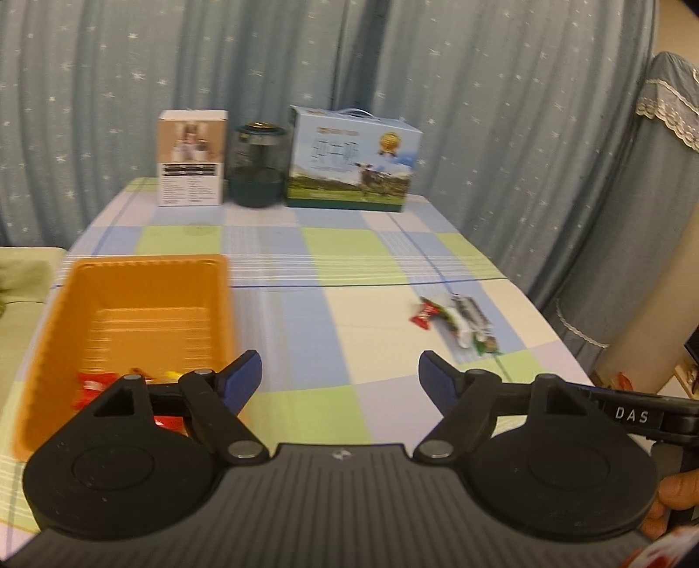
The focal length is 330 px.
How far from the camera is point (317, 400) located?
0.329m

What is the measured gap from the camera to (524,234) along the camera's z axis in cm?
119.3

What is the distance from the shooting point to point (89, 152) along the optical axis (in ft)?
2.152

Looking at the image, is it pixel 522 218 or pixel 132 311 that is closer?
pixel 132 311

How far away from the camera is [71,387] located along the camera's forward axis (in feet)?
0.791

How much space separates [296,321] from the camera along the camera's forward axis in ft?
1.378

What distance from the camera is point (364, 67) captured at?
2.327ft

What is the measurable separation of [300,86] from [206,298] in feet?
1.820

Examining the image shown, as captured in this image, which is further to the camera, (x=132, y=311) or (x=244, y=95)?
(x=244, y=95)

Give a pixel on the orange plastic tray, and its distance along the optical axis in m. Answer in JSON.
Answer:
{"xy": [144, 280], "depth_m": 0.357}

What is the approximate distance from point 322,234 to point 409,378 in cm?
33.3

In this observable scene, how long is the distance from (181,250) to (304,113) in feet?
1.136

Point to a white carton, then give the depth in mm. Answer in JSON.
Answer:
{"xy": [191, 164], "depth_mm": 568}

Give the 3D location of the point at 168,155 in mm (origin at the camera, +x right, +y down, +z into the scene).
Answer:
(-336, -235, 541)

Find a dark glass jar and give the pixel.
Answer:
(258,168)

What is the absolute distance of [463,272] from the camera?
1.951 ft

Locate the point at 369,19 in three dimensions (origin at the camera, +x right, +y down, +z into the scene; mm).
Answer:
(69, -635, 621)

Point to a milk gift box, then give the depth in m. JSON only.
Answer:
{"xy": [352, 166], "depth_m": 0.670}

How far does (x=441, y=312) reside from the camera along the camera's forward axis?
0.462 meters

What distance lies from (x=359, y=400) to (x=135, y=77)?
0.866 meters

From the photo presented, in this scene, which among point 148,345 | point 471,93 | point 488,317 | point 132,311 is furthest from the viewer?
point 471,93
